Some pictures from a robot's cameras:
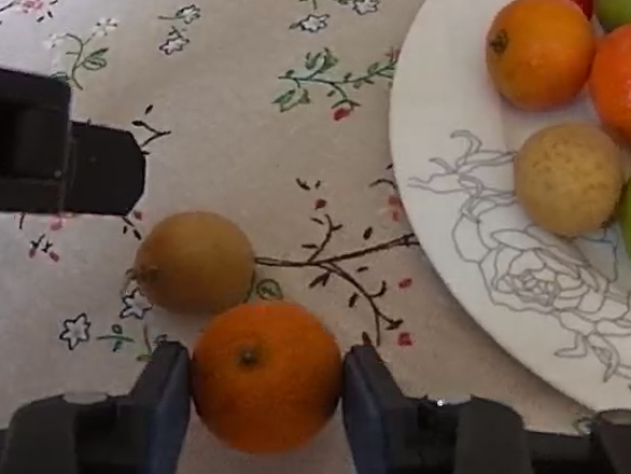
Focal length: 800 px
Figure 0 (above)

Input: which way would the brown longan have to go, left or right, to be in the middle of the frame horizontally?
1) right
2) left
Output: 1
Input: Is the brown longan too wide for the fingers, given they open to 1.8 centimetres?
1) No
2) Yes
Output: 2
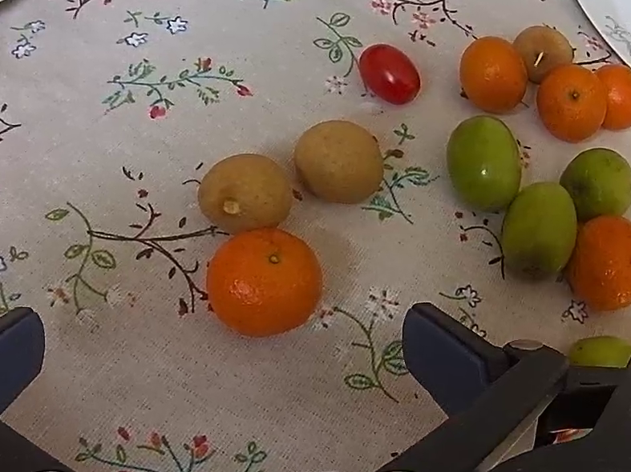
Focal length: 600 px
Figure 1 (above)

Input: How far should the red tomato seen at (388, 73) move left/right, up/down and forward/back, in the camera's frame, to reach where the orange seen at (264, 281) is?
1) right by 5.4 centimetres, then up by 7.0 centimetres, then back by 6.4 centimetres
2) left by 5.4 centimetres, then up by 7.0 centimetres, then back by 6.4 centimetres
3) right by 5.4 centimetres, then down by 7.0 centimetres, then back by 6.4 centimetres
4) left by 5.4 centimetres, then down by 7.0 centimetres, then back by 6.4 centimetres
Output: 4
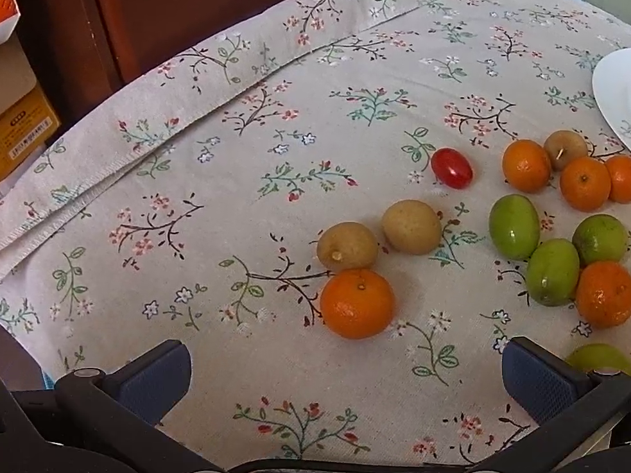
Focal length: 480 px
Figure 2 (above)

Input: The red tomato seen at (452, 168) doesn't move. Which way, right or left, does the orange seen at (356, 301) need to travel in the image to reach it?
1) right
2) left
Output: 1
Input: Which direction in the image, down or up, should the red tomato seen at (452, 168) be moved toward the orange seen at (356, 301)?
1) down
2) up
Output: 1
